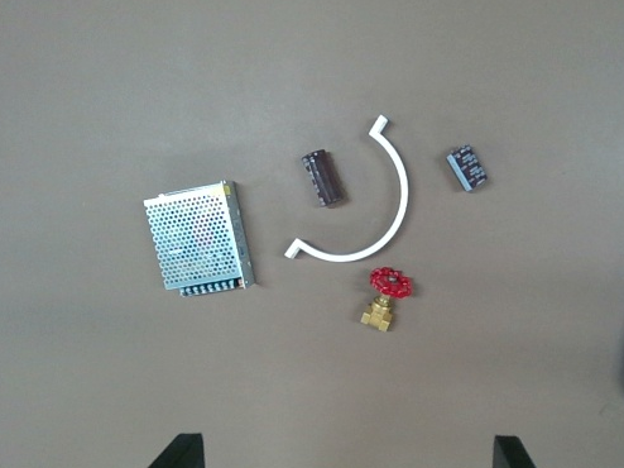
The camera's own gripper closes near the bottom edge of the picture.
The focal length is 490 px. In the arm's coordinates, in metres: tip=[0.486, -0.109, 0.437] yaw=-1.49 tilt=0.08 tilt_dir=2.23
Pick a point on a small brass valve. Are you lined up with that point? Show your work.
Small brass valve: at (384, 297)
Where the gripper would land: (394, 283)
Error right in the picture ≈ -0.013 m
Error up in the picture ≈ -0.020 m
Picture right, in the arm's axes = (cos(yaw), sin(yaw)) = (cos(-1.49), sin(-1.49)) = (0.081, -0.997)
Picture up, in the arm's axes = (-sin(yaw), cos(yaw)) = (0.997, 0.081)
Move = error right × picture right + error up × picture up = -0.013 × (0.081, -0.997) + (-0.020) × (0.997, 0.081) = (-0.021, 0.011) m
Target = tip + move = (0.486, -0.109) + (-0.021, 0.011) = (0.465, -0.098) m
Distance to move = √((-0.021)² + 0.011²) = 0.024 m
Lined up (within 0.02 m)? 0.024 ≥ 0.02, so no
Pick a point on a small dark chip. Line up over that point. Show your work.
Small dark chip: at (466, 166)
Where the gripper would land: (394, 283)
Error right in the picture ≈ 0.083 m
Error up in the picture ≈ 0.132 m
Picture right, in the arm's axes = (cos(yaw), sin(yaw)) = (cos(-1.49), sin(-1.49)) = (0.081, -0.997)
Picture up, in the arm's axes = (-sin(yaw), cos(yaw)) = (0.997, 0.081)
Move = error right × picture right + error up × picture up = 0.083 × (0.081, -0.997) + 0.132 × (0.997, 0.081) = (0.138, -0.072) m
Target = tip + move = (0.486, -0.109) + (0.138, -0.072) = (0.624, -0.181) m
Distance to move = √(0.138² + (-0.072)²) = 0.156 m
Lined up to begin with (within 0.02 m)? 0.156 ≥ 0.02, so no
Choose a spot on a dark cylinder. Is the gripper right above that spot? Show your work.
Dark cylinder: at (322, 177)
Where the gripper would land: (394, 283)
Error right in the picture ≈ -0.080 m
Error up in the picture ≈ 0.124 m
Picture right, in the arm's axes = (cos(yaw), sin(yaw)) = (cos(-1.49), sin(-1.49)) = (0.081, -0.997)
Picture up, in the arm's axes = (-sin(yaw), cos(yaw)) = (0.997, 0.081)
Move = error right × picture right + error up × picture up = -0.080 × (0.081, -0.997) + 0.124 × (0.997, 0.081) = (0.117, 0.090) m
Target = tip + move = (0.486, -0.109) + (0.117, 0.090) = (0.603, -0.019) m
Distance to move = √(0.117² + 0.090²) = 0.148 m
Lined up (within 0.02 m)? 0.148 ≥ 0.02, so no
